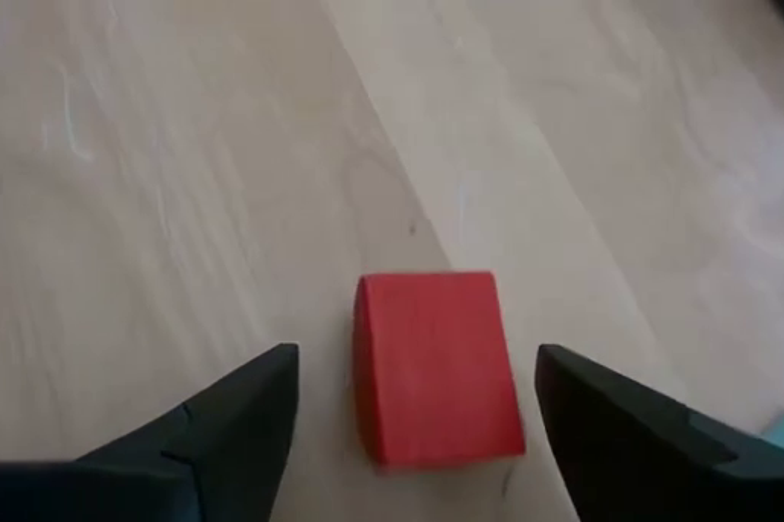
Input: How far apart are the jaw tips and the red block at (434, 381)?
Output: I'd put it at 0.015 meters.
